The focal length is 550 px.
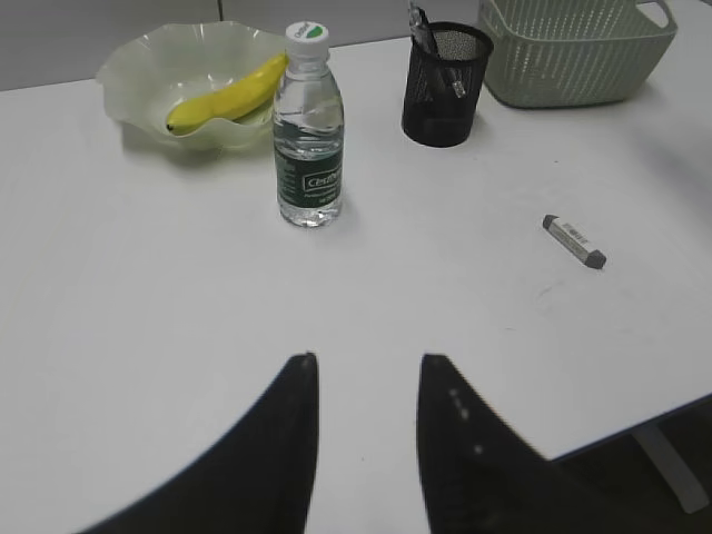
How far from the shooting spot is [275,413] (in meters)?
0.091

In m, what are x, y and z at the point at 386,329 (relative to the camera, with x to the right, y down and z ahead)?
(0.024, 0.065, 0.428)

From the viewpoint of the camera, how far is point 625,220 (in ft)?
1.732

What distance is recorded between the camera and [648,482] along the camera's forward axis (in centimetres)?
107.1

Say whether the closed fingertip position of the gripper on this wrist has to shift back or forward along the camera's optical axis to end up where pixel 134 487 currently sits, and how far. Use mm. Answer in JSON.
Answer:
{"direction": "forward", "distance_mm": 219}

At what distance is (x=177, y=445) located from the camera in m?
0.358

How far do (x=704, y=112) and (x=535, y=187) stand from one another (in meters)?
0.282

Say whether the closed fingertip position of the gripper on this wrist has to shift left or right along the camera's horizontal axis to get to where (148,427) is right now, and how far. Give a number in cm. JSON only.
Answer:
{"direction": "left", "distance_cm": 14.0}

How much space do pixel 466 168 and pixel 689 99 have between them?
13.14 inches

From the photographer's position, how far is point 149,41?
1.969 feet

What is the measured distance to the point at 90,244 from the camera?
47.1 centimetres

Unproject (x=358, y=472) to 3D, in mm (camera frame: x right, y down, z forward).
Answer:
(2, 145, 353)

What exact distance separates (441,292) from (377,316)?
0.197 feet

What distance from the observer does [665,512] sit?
3.395 feet

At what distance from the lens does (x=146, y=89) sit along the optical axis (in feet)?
1.970

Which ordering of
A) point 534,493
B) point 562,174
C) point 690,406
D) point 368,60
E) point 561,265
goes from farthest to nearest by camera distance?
point 368,60 → point 562,174 → point 561,265 → point 690,406 → point 534,493

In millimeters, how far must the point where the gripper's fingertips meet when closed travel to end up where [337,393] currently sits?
279

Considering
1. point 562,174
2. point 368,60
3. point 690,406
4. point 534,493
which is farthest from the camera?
point 368,60

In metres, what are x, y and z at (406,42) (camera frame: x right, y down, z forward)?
(0.069, -0.277, 0.748)

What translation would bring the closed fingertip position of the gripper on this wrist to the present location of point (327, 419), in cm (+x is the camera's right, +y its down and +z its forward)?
(-2.2, 8.3, 25.6)

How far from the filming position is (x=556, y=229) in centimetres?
50.2

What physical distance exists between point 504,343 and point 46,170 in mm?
451

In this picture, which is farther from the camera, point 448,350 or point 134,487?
point 448,350

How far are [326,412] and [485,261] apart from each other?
19.7 centimetres

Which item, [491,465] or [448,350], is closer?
[491,465]

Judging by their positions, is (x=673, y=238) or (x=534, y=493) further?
(x=673, y=238)

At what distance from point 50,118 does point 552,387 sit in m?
0.557
